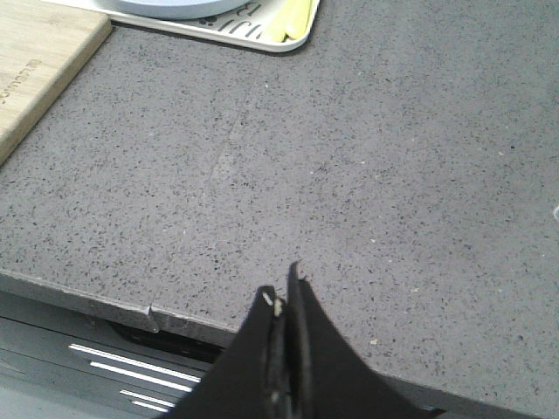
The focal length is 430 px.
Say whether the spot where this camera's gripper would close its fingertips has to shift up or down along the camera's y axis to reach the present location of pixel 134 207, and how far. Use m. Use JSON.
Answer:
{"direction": "up", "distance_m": 0.026}

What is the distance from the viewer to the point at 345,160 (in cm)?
34.9

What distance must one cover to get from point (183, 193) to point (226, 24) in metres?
0.211

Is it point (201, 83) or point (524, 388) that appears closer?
point (524, 388)

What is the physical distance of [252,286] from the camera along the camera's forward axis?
28.2 centimetres

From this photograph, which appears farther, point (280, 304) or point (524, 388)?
point (524, 388)

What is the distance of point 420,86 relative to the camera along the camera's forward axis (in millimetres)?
410

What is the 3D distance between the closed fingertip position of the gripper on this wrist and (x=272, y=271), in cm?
17.3

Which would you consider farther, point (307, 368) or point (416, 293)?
point (416, 293)

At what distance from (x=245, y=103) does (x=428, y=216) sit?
0.181m

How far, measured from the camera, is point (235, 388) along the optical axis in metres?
0.069

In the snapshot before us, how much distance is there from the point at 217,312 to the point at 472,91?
314mm

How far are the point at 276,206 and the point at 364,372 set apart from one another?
24.7cm

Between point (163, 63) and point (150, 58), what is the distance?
0.015 meters

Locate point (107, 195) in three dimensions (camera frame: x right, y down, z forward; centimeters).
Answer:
(-12.6, -0.3, 32.2)

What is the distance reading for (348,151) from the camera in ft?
1.165

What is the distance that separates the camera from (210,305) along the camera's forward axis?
0.274 meters

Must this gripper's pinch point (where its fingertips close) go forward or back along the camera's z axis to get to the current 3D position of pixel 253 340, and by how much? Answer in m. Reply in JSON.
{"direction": "back", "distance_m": 0.032}

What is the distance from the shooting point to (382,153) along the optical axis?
356 millimetres

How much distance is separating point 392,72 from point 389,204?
0.161 meters

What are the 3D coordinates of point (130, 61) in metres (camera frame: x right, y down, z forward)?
(-0.139, -0.131, 0.411)

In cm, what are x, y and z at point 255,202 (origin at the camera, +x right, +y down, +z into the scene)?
(-1.6, 0.2, 32.1)

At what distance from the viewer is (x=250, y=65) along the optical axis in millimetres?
413

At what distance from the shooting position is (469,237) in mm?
313

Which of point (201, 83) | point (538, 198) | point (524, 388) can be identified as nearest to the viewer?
point (524, 388)

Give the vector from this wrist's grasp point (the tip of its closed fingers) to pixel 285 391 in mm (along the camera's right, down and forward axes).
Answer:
(-1, 11, -20)

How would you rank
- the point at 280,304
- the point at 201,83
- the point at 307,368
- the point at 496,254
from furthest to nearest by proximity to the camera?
the point at 201,83 > the point at 496,254 > the point at 280,304 > the point at 307,368
